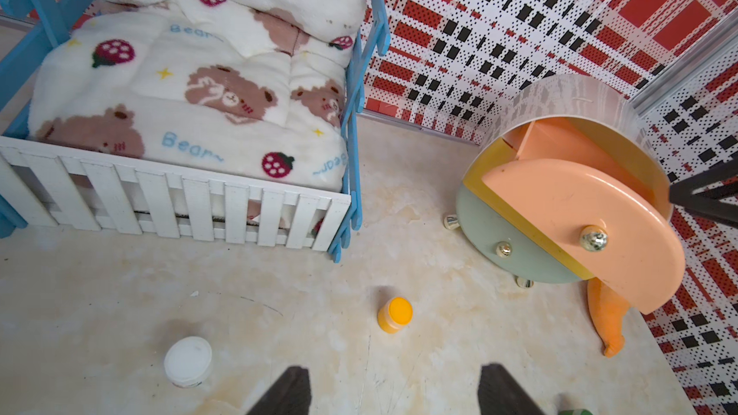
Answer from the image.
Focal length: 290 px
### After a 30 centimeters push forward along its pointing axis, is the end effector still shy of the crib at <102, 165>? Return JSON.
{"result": false}

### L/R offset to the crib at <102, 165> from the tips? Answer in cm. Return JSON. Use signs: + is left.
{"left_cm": 22}

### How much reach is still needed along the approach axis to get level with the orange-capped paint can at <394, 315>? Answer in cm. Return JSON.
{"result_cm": 19}

